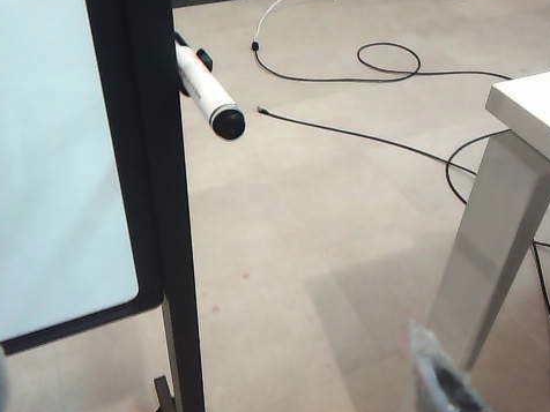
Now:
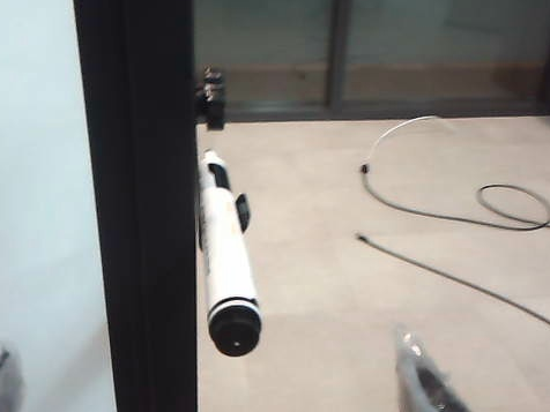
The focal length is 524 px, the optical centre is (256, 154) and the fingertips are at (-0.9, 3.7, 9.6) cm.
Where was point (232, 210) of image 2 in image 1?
[198, 59]
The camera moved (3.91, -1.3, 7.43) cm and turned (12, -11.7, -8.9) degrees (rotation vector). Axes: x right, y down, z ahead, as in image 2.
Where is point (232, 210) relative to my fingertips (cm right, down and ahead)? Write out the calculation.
In image 1: (198, 59)
Lens distortion: small
With the camera's turn undone = (198, 59) rotated by (-12, 11.7, 8.9) degrees = (312, 170)
Parallax in x = 312 - 232 = 80 px
Pixels from centre = 312 - 256 = 56 px
Depth = (focal length · move right - pixels from centre · move ahead) / parallax = (524 · 3.91 - 56 · 7.43) / 80 = (2048.84 - 416.08) / 80 = 1632.76 / 80 = 20.4 cm
Right of the camera = (x - centre x) · depth / focal length = (232 - 256) · 20.4 / 524 = -0.9 cm
Down from the camera = (y - centre y) · depth / focal length = (210 - 154) · 20.4 / 524 = 2.2 cm
Offset = (right, down, depth) - fingertips = (-0.9, 2.2, 20.4) - (-0.9, 3.7, 9.6) = (0.0, -1.5, 10.8) cm
Between the fingers? no
